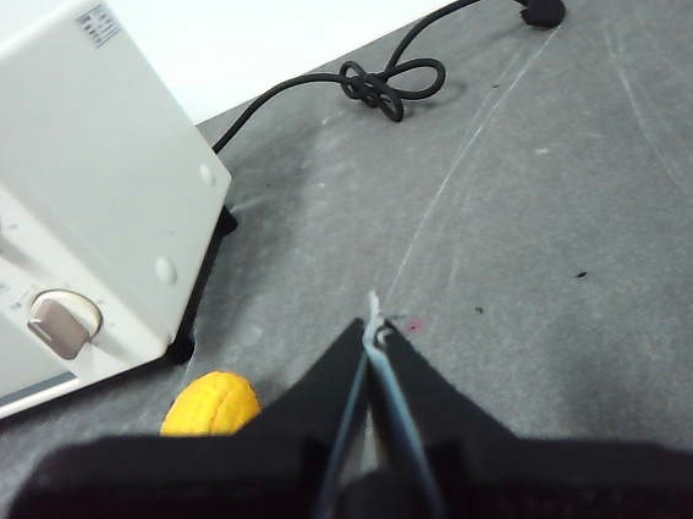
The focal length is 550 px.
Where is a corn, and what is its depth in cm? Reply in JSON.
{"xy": [213, 406], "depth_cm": 26.1}
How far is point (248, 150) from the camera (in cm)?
61.3
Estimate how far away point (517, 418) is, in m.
0.231
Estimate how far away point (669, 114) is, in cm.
34.0
